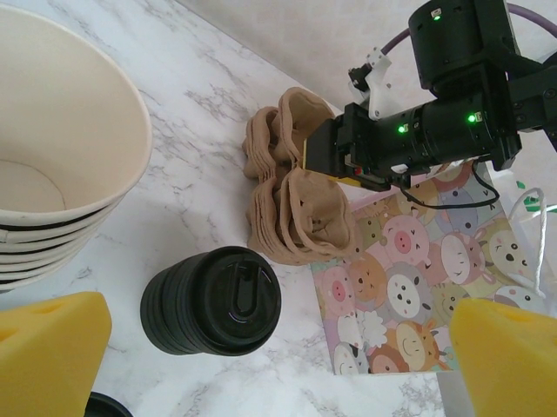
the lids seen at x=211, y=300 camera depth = 25.8 centimeters
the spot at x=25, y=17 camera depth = 13.3 centimeters
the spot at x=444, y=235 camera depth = 36.1 centimeters
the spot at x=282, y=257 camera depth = 39.8 centimeters
